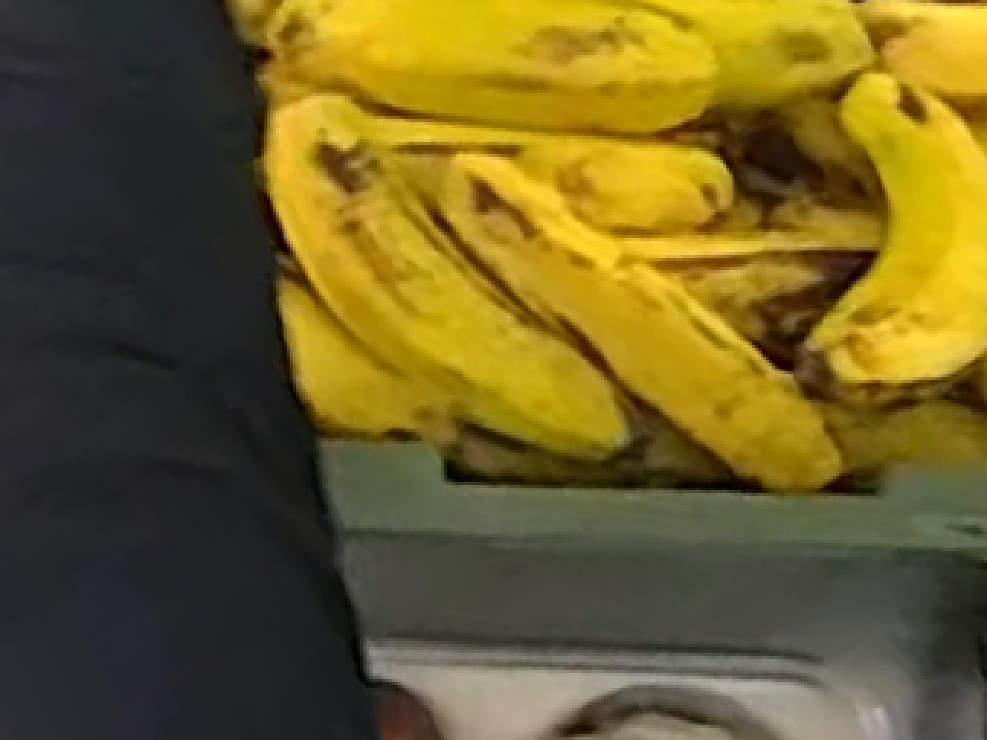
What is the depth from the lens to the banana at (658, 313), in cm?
46.9
